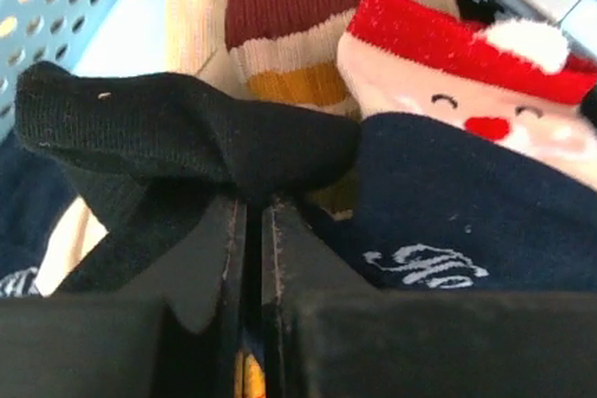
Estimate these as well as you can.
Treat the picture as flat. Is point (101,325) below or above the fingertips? Below
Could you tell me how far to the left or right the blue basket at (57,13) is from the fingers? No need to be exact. Left: 0.08 metres
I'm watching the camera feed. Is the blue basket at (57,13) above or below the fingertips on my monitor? Above
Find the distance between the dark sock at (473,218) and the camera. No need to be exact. 0.13 metres
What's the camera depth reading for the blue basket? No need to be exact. 0.23 metres
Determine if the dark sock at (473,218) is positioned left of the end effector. No
